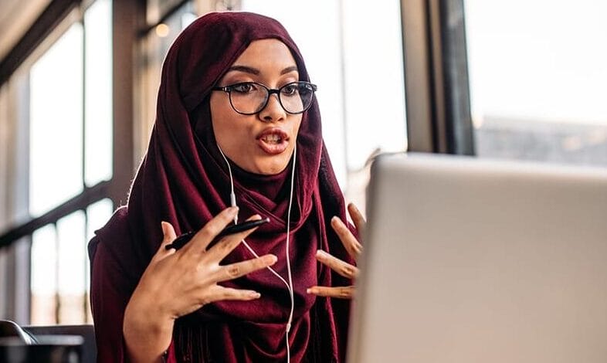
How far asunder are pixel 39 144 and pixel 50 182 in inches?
16.4

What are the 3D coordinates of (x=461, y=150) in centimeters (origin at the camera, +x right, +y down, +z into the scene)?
(34, -7, 183)

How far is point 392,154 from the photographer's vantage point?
0.72 m

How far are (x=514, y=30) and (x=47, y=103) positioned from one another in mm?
3056

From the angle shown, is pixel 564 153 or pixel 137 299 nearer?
pixel 137 299

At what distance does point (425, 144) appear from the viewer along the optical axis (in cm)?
185

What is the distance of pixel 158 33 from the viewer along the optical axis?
90.4 inches

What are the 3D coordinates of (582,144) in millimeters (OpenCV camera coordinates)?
(594, -80, 1806)

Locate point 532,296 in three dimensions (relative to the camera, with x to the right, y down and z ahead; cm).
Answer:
(20, 10, 74)

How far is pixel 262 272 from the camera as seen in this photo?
1.53 meters

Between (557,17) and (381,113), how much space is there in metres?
0.43

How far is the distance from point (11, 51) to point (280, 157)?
3642 millimetres

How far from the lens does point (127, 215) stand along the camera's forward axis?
1567 mm

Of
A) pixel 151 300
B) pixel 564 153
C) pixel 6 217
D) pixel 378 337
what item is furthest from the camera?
pixel 6 217

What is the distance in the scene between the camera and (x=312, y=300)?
5.13 feet

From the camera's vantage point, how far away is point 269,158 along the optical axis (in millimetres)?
1585

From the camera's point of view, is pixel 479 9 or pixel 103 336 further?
pixel 479 9

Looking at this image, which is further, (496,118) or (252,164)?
(496,118)

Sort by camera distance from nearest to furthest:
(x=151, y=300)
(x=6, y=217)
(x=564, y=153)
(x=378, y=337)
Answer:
(x=378, y=337) → (x=151, y=300) → (x=564, y=153) → (x=6, y=217)

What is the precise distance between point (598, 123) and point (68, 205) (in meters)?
2.02

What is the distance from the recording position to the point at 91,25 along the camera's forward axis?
321 centimetres

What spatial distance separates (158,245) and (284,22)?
54 centimetres

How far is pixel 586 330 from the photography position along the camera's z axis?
760 millimetres
